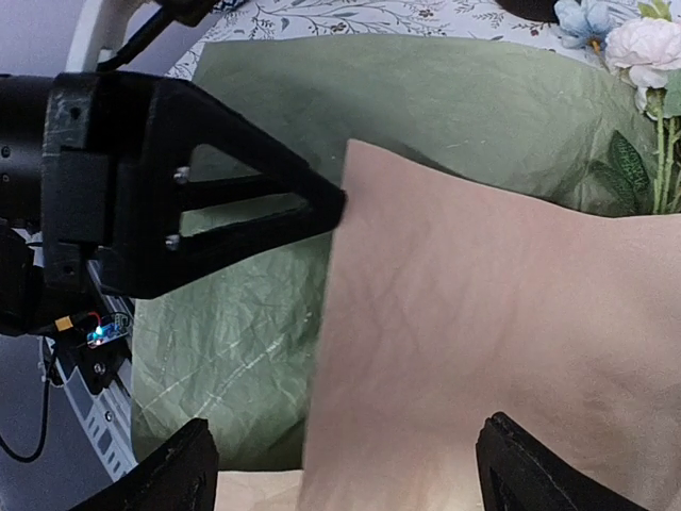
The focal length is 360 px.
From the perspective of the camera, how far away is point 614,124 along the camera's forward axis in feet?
0.61

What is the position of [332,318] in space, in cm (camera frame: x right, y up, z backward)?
(-0.4, -3.0, -16.6)

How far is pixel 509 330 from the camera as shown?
15.9 cm

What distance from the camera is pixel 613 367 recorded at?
0.14 metres

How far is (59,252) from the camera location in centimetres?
8.2

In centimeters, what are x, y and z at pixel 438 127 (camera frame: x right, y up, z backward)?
(5.5, 7.2, -19.4)

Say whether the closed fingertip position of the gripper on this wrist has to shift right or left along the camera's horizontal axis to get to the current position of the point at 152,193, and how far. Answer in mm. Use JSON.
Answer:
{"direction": "left", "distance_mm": 54}

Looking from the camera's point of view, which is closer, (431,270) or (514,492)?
(514,492)

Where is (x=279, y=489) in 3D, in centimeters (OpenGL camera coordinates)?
(-2.9, -10.9, -14.2)

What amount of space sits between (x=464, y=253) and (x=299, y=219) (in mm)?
86

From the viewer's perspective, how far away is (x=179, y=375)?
0.579ft

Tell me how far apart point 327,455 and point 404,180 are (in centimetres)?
13.6

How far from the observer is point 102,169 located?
0.08m

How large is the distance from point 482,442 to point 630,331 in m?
0.11

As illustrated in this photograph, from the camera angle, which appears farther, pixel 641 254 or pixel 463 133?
pixel 463 133

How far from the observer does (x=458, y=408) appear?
0.505 ft

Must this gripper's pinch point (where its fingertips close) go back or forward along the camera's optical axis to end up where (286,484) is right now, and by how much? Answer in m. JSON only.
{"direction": "forward", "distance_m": 0.049}

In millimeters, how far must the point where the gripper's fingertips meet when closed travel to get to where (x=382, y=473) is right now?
76

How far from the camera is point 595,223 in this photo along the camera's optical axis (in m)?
0.16

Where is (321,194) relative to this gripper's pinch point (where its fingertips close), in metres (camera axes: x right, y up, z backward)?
(-0.009, 0.074, -0.036)

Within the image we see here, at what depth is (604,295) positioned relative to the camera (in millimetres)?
147

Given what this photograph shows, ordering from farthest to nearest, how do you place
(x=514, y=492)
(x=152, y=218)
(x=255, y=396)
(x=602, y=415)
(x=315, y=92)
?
(x=315, y=92)
(x=255, y=396)
(x=602, y=415)
(x=152, y=218)
(x=514, y=492)

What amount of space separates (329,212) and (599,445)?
0.17 metres

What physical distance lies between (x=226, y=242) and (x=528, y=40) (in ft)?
1.02

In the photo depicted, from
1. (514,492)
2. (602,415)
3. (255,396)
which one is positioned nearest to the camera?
(514,492)

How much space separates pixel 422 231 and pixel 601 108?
0.519 ft

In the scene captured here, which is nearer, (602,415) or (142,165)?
(142,165)
